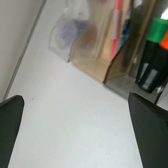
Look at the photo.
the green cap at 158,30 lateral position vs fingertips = Right 4.4 inches
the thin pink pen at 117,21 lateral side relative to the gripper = Right
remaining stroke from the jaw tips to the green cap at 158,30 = 5.0 inches
